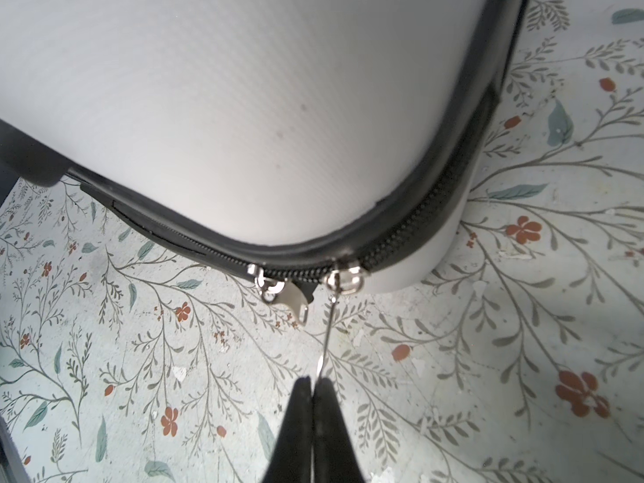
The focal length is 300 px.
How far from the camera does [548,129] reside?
17.9cm

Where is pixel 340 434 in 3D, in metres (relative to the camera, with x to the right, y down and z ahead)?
(0.004, 0.042, 0.071)

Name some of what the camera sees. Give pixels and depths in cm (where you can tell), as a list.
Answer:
- luggage (227, 106): 4.5 cm
- slider (344, 280)

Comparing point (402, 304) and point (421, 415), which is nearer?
point (421, 415)

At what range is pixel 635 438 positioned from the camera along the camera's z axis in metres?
0.13

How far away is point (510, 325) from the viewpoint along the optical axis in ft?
0.52

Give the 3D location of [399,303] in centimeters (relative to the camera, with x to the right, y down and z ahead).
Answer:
(4.7, 3.5, 18.2)

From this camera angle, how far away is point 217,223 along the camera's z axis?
7.4 cm

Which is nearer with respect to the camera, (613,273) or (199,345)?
(613,273)

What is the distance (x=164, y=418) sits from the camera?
0.22 m

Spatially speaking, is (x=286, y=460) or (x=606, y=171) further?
(x=606, y=171)

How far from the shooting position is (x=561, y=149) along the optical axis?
17.3 centimetres

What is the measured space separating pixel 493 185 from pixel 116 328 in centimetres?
32.8

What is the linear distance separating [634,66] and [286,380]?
0.27 m

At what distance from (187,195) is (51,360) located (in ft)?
1.19

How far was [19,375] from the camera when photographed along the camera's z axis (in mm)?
312

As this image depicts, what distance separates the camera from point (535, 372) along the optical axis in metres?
0.15

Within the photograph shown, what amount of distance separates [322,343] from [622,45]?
9.80 inches
